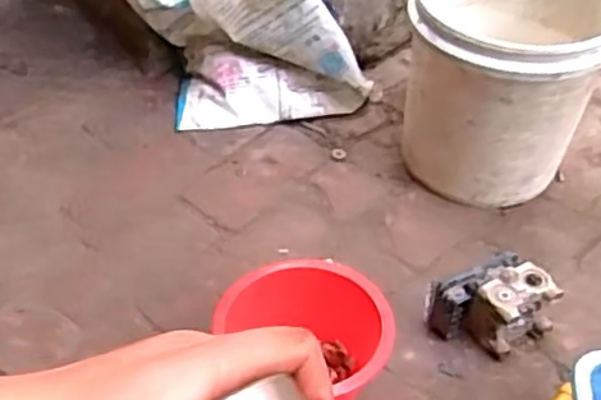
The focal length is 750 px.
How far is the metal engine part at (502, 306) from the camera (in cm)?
86.0
